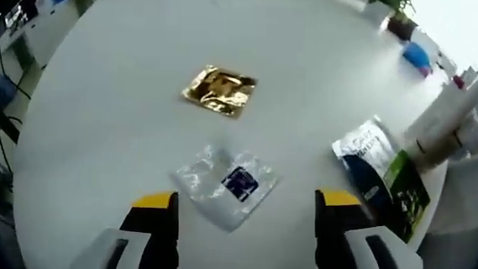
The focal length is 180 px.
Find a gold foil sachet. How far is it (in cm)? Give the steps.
Pixel: (220, 90)
Edge pixels: (191, 80), (248, 99)
Size in the image = sqrt((248 - 191)^2 + (99 - 80)^2) = 60 px
Real size: about 6.7 cm
Depth = focal length * real size / size in the image = 180 * 6.7 / 60 = 20.1 cm
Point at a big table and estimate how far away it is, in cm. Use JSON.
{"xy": [122, 78], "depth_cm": 18.5}
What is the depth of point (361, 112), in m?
0.19
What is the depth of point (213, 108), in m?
0.17
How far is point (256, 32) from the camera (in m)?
0.28
